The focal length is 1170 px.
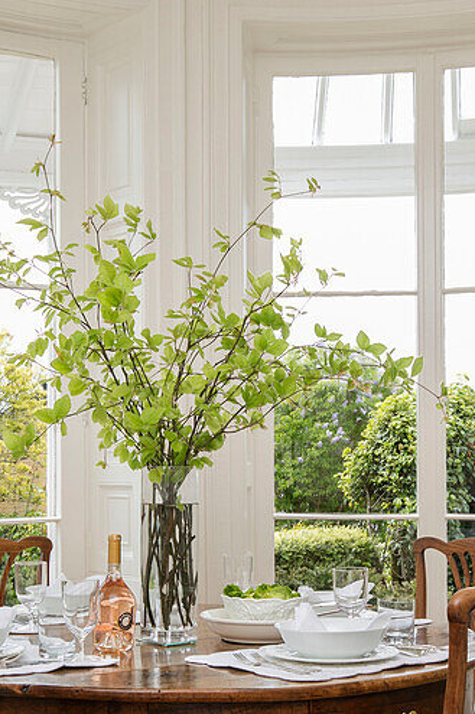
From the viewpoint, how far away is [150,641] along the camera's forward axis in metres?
2.48

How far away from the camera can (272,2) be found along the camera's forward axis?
441 centimetres

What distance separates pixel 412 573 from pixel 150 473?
2.20m

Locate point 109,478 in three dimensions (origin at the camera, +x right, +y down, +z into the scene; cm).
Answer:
(-48, 46, 436)

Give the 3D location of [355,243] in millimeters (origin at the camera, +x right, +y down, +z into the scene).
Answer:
(453, -433, 4608)

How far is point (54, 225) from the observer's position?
4.44 metres

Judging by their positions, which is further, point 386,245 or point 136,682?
point 386,245

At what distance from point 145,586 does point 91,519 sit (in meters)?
1.93

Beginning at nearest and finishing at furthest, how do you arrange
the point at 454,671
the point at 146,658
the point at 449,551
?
the point at 454,671, the point at 146,658, the point at 449,551

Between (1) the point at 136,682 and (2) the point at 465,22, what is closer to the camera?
(1) the point at 136,682

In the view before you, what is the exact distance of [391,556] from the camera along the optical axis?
4438 mm

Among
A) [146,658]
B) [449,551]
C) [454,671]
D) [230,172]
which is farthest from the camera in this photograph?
[230,172]

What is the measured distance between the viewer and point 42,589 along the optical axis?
276 cm

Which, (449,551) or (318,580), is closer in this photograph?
(449,551)

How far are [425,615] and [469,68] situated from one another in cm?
216

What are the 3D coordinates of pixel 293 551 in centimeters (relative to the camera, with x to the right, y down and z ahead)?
(22, 75, 448)

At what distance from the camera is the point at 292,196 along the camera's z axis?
15.0 feet

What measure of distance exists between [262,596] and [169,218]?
190 cm

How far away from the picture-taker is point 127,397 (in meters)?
2.45

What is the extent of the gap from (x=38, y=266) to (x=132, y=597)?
6.99 ft

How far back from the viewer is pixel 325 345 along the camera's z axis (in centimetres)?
449

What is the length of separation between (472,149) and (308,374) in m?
2.29

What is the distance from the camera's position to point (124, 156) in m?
4.43
